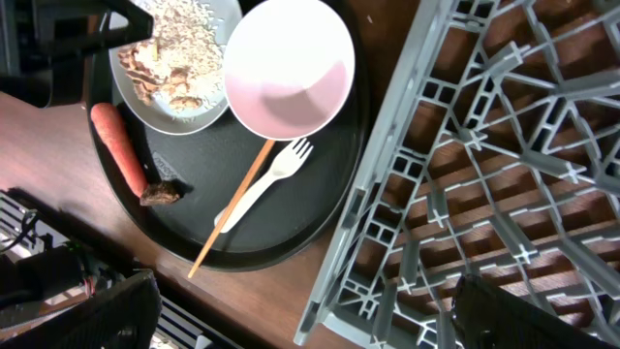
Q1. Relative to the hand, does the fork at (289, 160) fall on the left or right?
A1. left

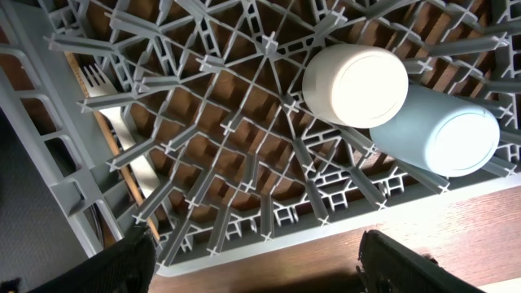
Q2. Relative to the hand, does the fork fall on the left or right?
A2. left

